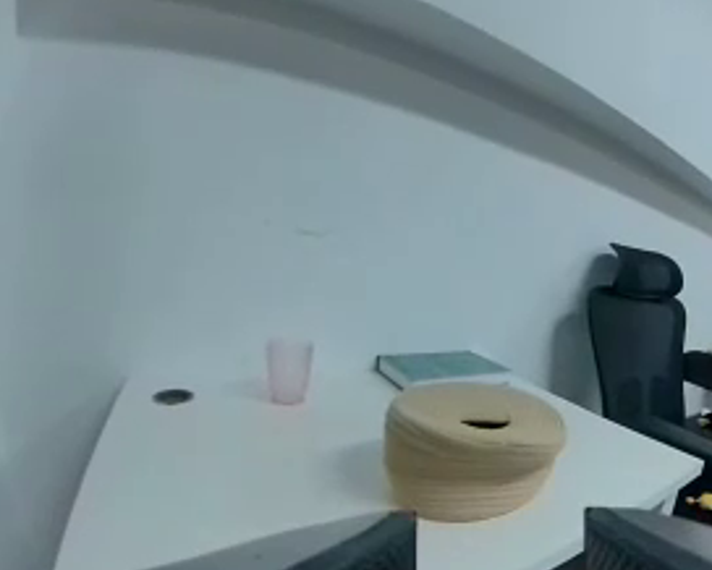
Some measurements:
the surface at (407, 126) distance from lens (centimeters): 82.6
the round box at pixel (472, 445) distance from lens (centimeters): 35.3
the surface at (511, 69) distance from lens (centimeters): 79.8
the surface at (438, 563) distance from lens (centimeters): 30.5
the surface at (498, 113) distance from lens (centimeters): 89.3
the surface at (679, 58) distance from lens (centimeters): 90.6
